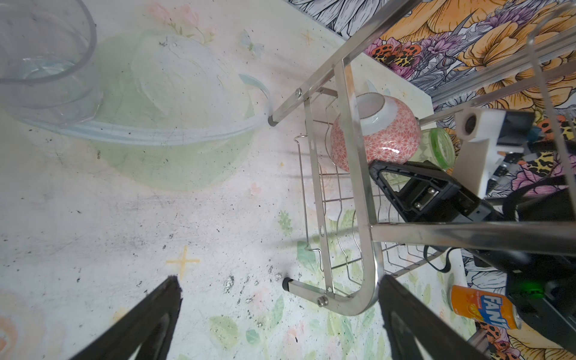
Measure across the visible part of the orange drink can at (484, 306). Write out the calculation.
True size: about 6.6 cm
Edges: (480, 321), (489, 292)
Apparent size = sqrt((489 - 480)^2 + (321 - 292)^2) = 30 px
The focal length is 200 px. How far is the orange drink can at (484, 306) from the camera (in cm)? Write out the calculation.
Depth = focal length * true size / apparent size = 200 * 6.6 / 30 = 44.0 cm
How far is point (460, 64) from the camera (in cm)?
62.6
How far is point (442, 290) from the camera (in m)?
0.516
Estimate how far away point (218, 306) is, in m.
0.233
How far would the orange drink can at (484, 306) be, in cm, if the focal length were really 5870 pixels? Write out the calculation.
Depth = focal length * true size / apparent size = 5870 * 6.6 / 30 = 1291.4 cm
